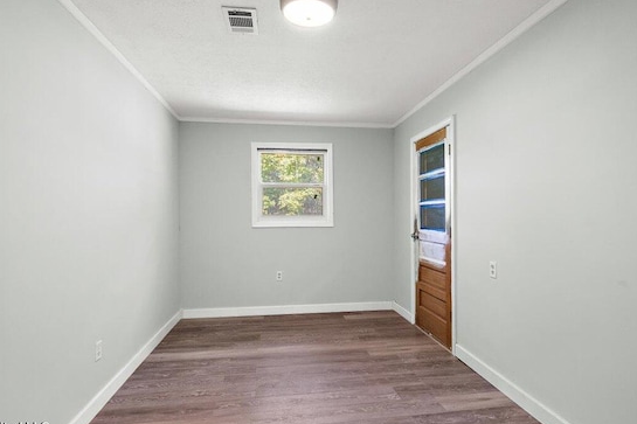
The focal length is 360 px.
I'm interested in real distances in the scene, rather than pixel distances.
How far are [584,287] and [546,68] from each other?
4.24 ft

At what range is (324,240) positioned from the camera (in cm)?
475

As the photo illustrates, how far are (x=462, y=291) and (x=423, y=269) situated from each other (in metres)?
0.83

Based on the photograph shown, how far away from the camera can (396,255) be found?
474cm

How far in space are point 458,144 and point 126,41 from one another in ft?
9.06

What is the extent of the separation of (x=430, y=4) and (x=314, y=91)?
163 centimetres

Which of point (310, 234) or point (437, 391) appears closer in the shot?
point (437, 391)

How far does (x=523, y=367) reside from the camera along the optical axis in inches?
94.3

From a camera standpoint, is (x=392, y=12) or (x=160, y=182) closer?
(x=392, y=12)

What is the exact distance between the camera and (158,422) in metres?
2.29

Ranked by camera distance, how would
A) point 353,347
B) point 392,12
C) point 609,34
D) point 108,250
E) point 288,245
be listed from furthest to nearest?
1. point 288,245
2. point 353,347
3. point 108,250
4. point 392,12
5. point 609,34

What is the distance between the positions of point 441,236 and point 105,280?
9.47 feet

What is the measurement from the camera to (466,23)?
2.26 metres

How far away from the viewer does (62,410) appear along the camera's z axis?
6.55ft

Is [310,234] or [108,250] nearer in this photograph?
[108,250]

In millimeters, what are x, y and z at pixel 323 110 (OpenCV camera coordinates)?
(56, -1195, 4153)

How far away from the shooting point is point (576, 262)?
1.94 metres

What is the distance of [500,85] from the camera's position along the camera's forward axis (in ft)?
8.39

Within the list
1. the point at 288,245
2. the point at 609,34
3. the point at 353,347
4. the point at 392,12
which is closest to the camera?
the point at 609,34

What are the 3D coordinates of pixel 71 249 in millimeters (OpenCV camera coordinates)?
(-1395, 210, 2044)

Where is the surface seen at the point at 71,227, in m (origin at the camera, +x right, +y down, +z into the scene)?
(-1.40, 0.08, 2.04)

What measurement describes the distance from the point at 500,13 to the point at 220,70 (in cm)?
211

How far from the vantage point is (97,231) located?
235cm
